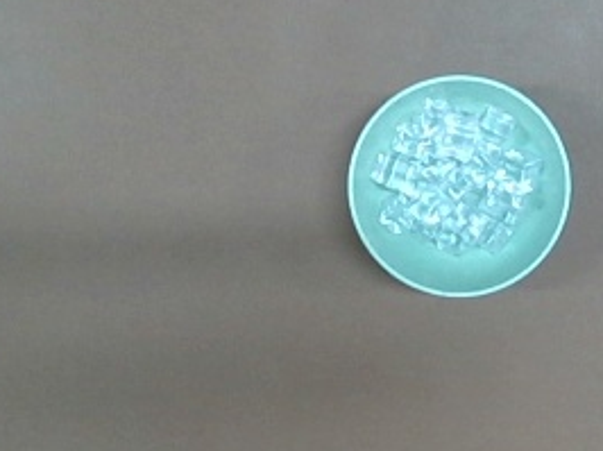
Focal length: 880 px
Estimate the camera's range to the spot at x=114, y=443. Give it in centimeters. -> 64.5 centimeters
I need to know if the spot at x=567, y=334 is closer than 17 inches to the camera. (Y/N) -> N
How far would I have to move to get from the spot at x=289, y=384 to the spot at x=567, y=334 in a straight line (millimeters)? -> 195 millimeters
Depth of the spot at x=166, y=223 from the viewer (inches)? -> 24.2 inches
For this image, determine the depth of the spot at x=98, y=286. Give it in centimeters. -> 63.0 centimeters
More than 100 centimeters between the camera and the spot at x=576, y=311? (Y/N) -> N
